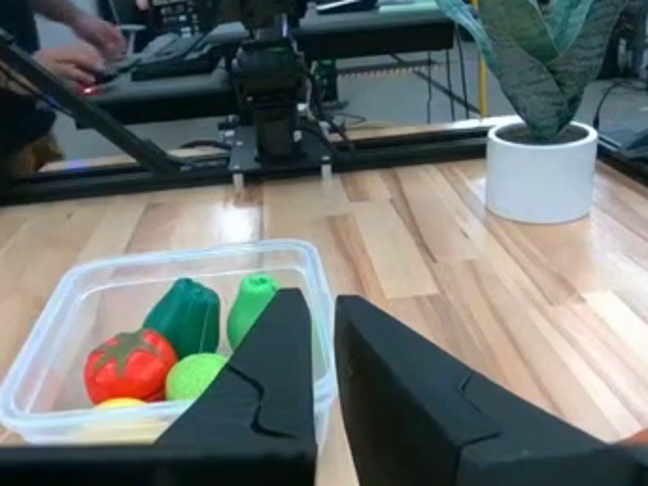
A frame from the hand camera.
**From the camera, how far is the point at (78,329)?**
41.6 cm

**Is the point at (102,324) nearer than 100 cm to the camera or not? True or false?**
true

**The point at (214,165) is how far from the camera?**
76.1 cm

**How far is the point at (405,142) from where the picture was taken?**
80.5 cm

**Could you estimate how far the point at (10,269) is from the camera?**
56.4 cm

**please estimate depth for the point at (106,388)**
33.4 cm

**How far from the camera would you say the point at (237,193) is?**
71.4 cm

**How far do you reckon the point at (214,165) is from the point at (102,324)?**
36.4 cm

